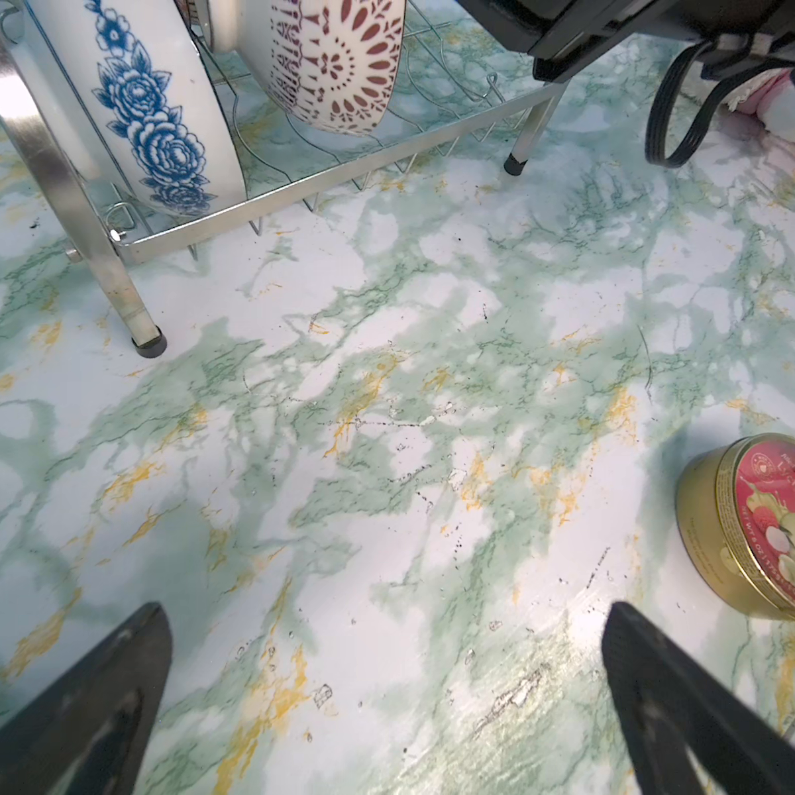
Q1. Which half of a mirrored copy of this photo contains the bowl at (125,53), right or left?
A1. Right.

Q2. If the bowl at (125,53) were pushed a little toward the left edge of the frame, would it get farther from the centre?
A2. Yes.

